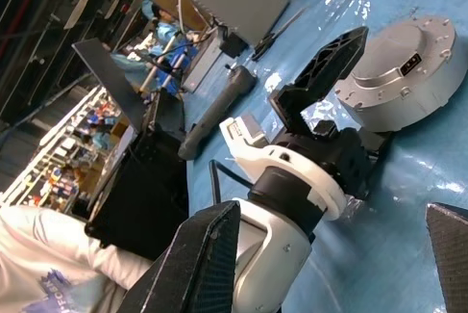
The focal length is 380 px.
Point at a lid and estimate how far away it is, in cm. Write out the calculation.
Location: (395, 47)
Edges: (362, 85), (413, 25)
Apparent size = √((413 - 362)² + (85 - 25)²) = 79 px
Physical size ≈ 5.5 cm
Depth = focal length · physical size / apparent size = 380 · 5.5 / 79 = 26.5 cm
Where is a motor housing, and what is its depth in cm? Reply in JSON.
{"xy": [405, 65], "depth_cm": 25.0}
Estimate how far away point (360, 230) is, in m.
0.275
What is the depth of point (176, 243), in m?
0.076
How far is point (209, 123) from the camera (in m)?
0.681
